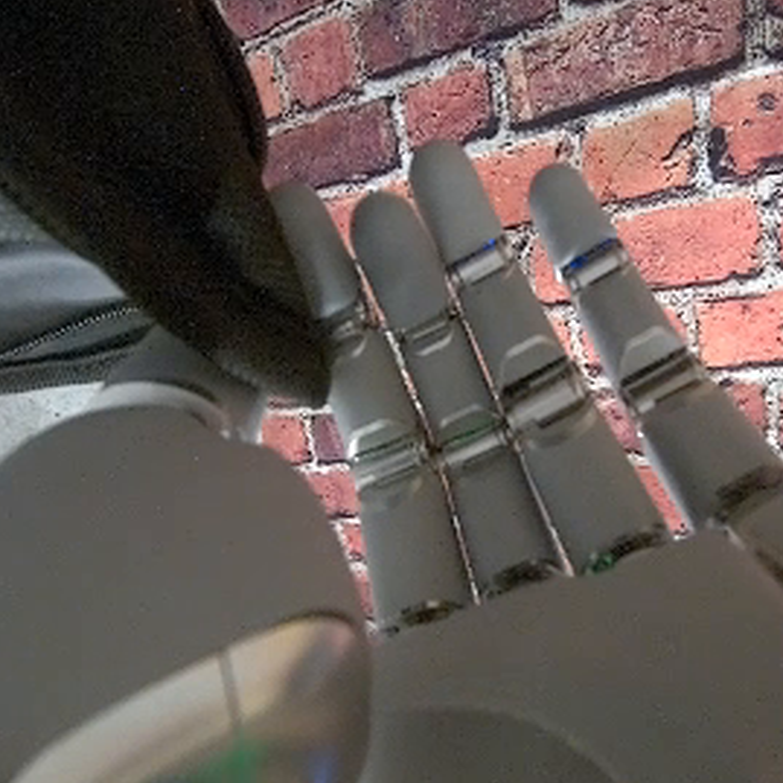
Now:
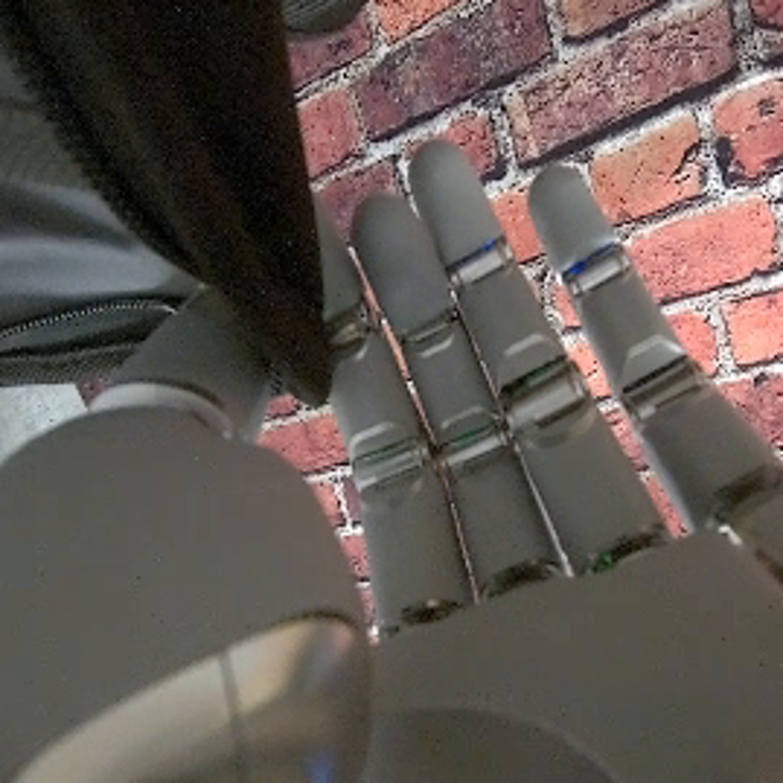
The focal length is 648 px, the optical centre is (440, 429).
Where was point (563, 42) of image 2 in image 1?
[569, 0]
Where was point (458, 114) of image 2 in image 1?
[456, 63]
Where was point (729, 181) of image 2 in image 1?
[718, 176]
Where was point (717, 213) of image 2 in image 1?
[702, 208]
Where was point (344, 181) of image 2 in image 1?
[339, 117]
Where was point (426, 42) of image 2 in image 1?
out of view
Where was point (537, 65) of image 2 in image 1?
[540, 21]
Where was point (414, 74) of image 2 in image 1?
[417, 12]
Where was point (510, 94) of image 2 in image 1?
[510, 49]
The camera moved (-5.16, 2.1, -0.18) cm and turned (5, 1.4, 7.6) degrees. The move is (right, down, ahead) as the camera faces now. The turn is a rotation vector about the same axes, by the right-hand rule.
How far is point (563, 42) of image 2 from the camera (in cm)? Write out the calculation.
In image 1: (569, 0)
Lens distortion: small, but non-square pixels can throw off triangulation
Estimated depth ≈ 53.3 cm
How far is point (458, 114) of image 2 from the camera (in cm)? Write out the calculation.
In image 1: (456, 63)
Lens distortion: small, but non-square pixels can throw off triangulation
Estimated depth ≈ 58.2 cm
